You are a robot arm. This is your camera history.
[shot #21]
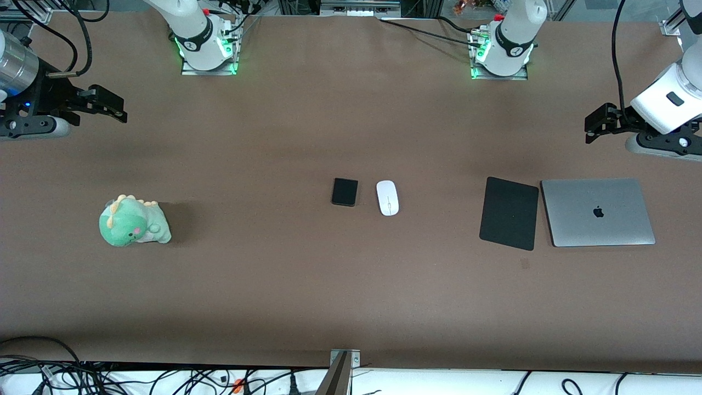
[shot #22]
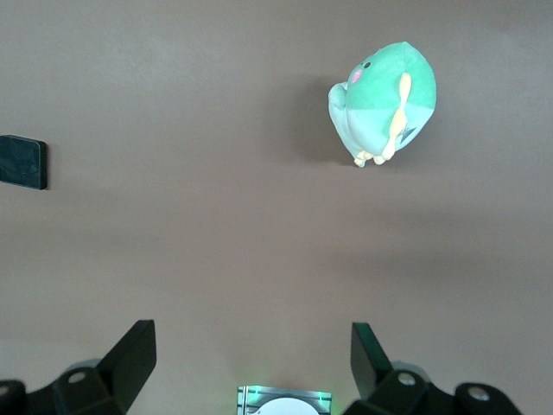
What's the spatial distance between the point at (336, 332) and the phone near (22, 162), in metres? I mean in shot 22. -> 0.640 meters
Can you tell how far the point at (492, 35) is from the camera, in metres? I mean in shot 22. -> 0.505 meters
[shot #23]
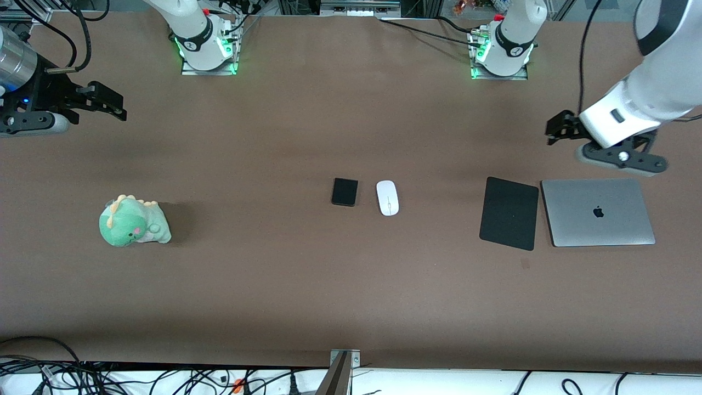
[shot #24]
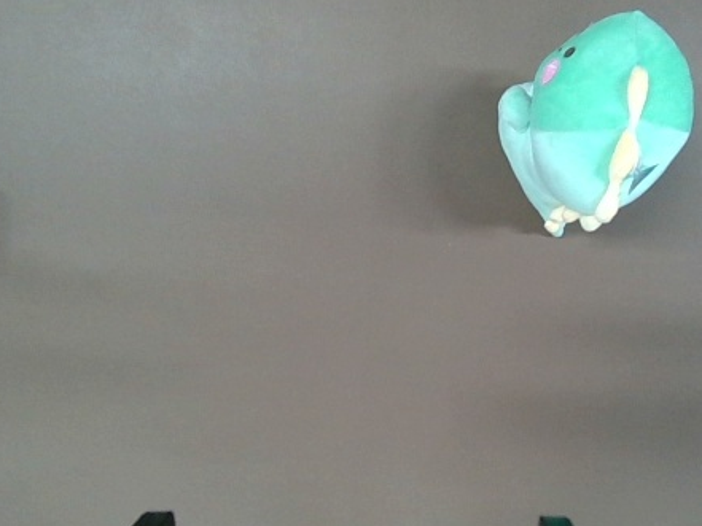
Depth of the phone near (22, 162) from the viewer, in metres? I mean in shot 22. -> 0.569 meters
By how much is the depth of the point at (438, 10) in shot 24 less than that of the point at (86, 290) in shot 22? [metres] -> 0.100 meters
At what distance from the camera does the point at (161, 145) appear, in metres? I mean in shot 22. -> 0.567 meters
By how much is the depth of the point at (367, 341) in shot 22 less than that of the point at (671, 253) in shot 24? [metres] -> 0.421 meters
